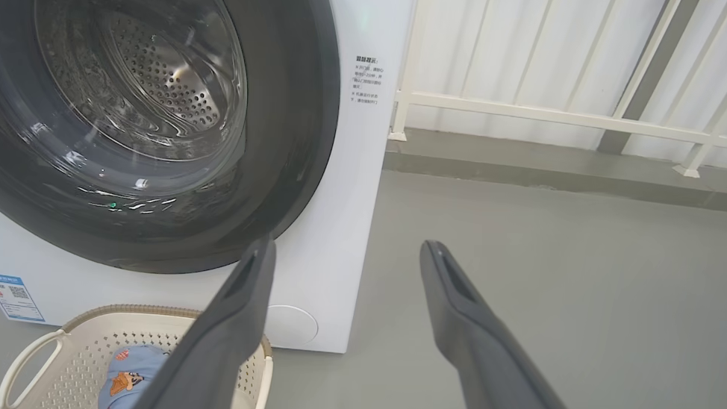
Depth reading at the spot at column 660, row 218? No need to be exact. Answer in a sentence.
It's roughly 108 centimetres from the lens.

Identify whichever of the spot at column 272, row 111 and the spot at column 485, row 117 lies farther from the camera. Answer in a sentence.
That's the spot at column 485, row 117.

what depth is the spot at column 156, row 88 at
No need to be exact. Tell me briefly.
40 centimetres from the camera.

If I'm looking through this camera, how far away is the spot at column 298, row 211? No need to be exact. Tell me briefly.
Depth: 38 centimetres.

Of the spot at column 460, row 195 and the spot at column 40, row 15, which sits deeper in the scene? Answer in a sentence.
The spot at column 460, row 195, it's more distant.

What is the distance between the spot at column 272, row 111 and the spot at column 660, row 218, measured point to point? No need to be exact. Answer in a sentence.
It comes to 118 centimetres.

Could you tell me how far apart the spot at column 298, row 211 and the spot at column 40, row 15 really are? No need to be exact. Tell me briefly.
Somewhere around 34 centimetres.

